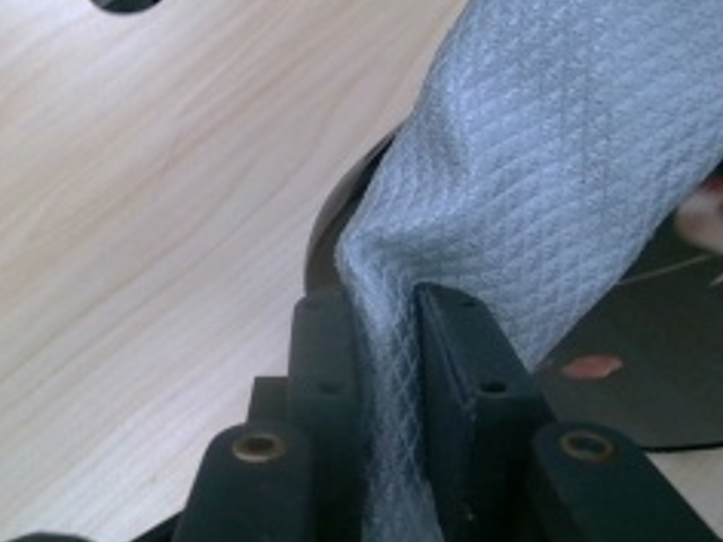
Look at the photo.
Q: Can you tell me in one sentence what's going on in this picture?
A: A dark gripper is holding a light blue textured cloth over a pale wood-grain surface, with a dark, round-edged object with reddish markings partly hidden beneath the cloth.
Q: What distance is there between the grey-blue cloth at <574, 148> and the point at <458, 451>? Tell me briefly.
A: Best guess: 6.0 cm.
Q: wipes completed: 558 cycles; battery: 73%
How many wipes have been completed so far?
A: 558 wipe cycles have been completed so far.
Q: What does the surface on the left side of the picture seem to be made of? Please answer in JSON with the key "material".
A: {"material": "wood or wood-look laminate"}
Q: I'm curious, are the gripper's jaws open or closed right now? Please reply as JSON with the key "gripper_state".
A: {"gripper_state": "closed"}
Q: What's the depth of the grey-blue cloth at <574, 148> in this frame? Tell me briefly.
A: Maybe 11.3 cm.
